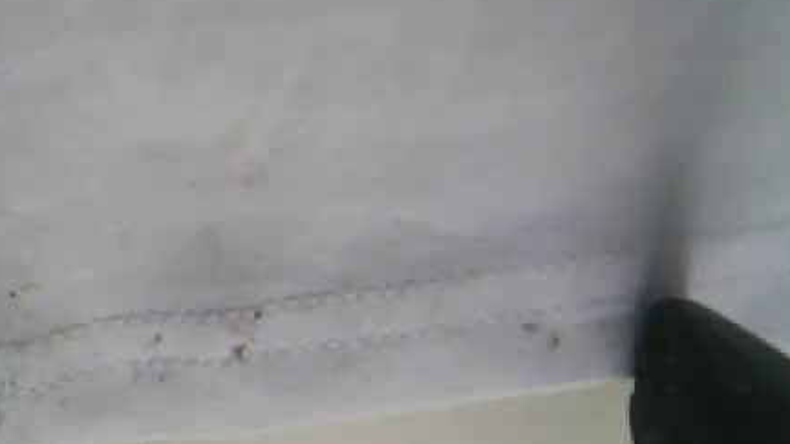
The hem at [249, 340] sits 0.4 centimetres from the gripper's fingertips.
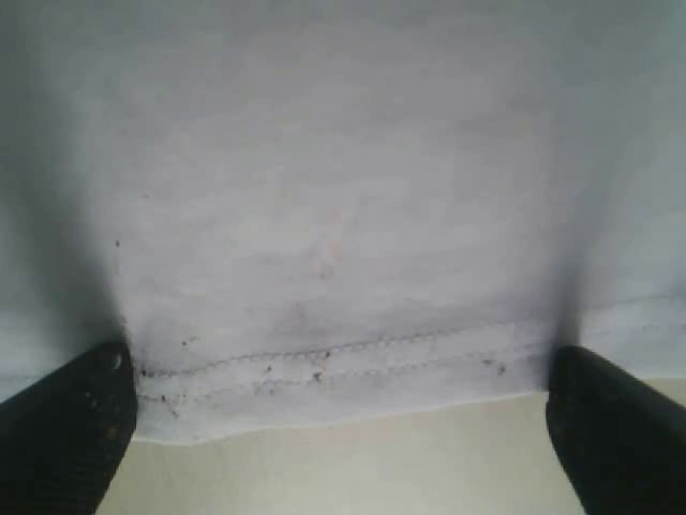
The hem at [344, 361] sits 0.4 centimetres from the gripper's fingertips.
